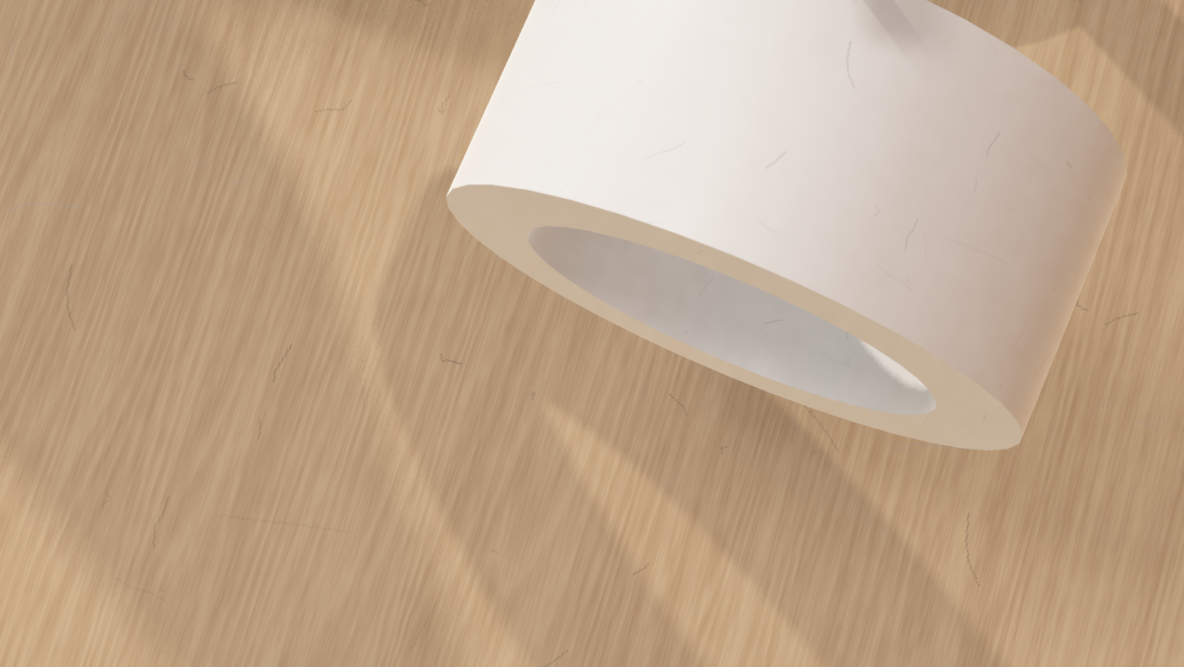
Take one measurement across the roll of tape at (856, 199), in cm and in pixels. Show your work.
True size ≈ 10.2 cm
Endpoints: (509, 60), (1081, 290)
Apparent size = √((1081 - 509)² + (290 - 60)²) = 617 px
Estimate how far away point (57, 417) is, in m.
0.514
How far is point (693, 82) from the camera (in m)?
0.320
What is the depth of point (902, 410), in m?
0.378
